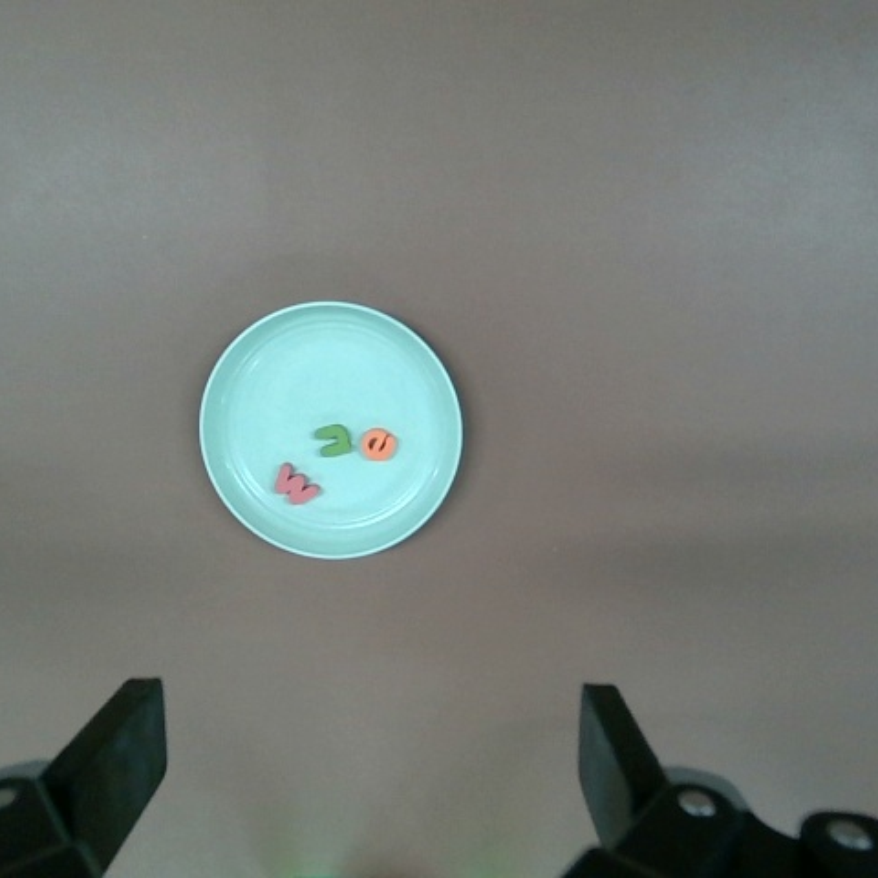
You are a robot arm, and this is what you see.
The blue plate: how wide? Report lengths in m. No need to be exact. Answer in JSON.
Answer: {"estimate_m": 0.20}
